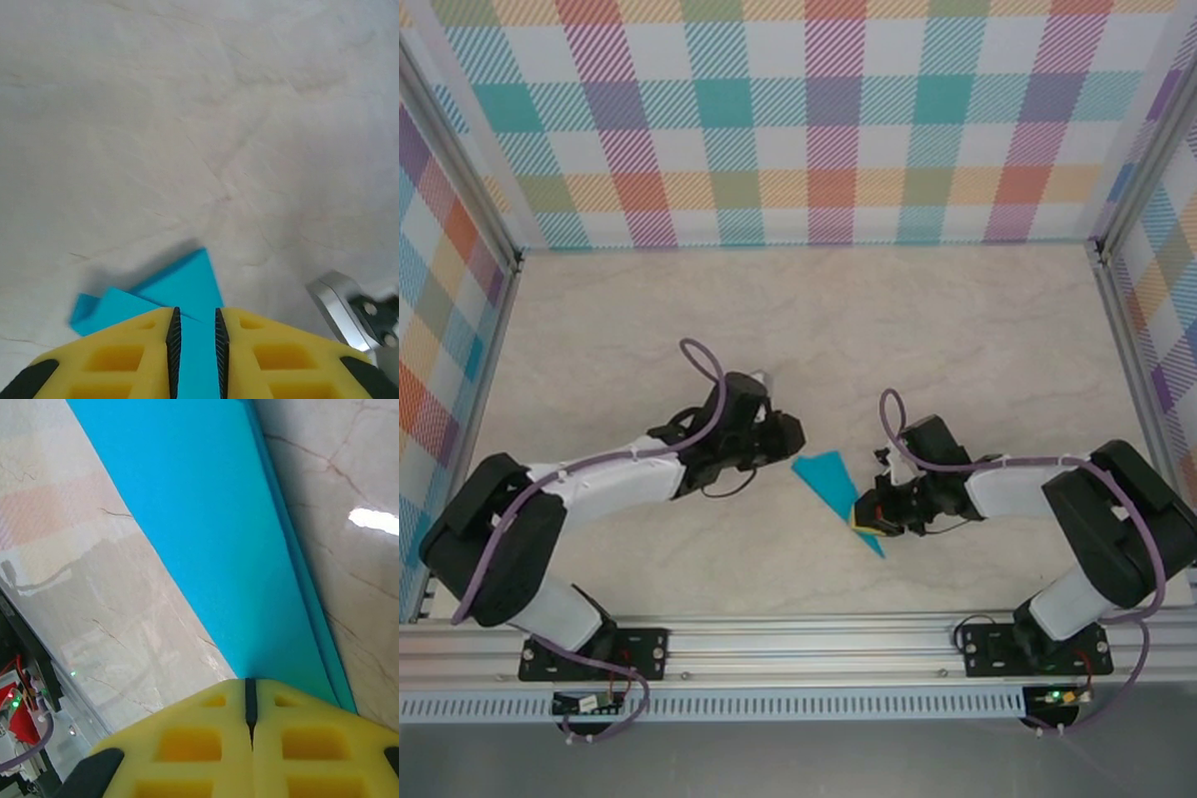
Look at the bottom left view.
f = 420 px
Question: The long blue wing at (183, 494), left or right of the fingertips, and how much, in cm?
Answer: left by 1.4

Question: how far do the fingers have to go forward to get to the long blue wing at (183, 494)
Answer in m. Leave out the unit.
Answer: 0.009

